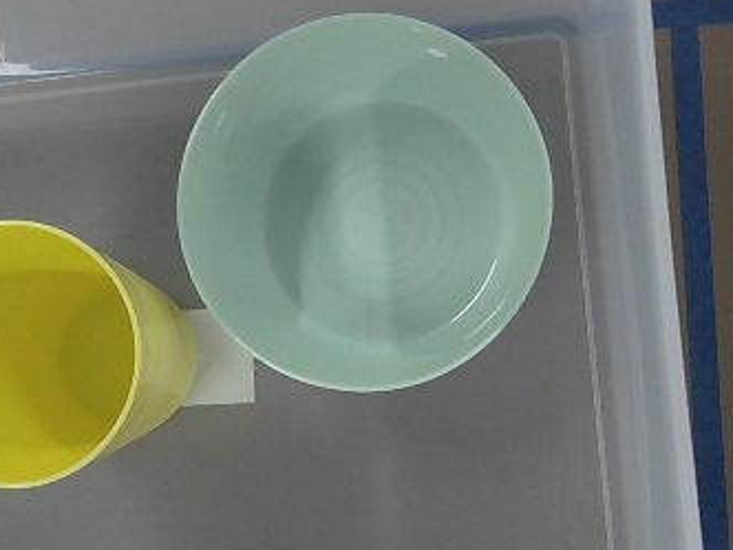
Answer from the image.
direct distance the yellow cup located at (18, 356)–the pale green bowl located at (367, 199) - 13.1 cm
breadth of the pale green bowl - 12.0 cm
